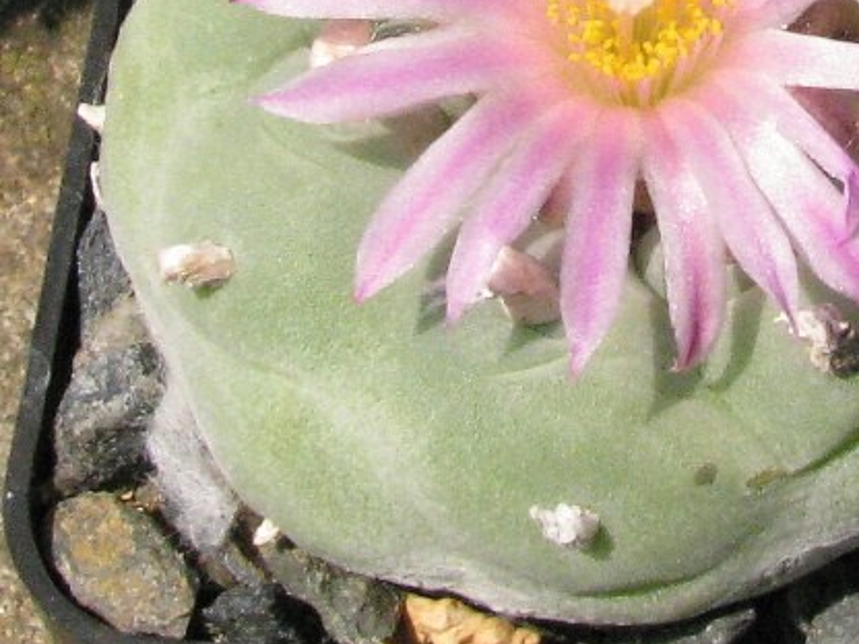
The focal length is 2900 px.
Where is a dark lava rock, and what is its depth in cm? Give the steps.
Location: (108, 405)
Edge pixels: (87, 488), (133, 298)
Size in pixels = sqrt((133 - 87)^2 + (488 - 298)^2) = 195 px
True size: about 1.3 cm
Distance from the camera = focal length * true size / size in pixels = 2900 * 1.3 / 195 = 19.3 cm
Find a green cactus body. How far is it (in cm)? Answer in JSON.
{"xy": [498, 389], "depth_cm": 16.7}
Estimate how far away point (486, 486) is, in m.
0.167
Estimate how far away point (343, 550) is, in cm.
17.3
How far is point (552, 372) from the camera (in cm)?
16.7
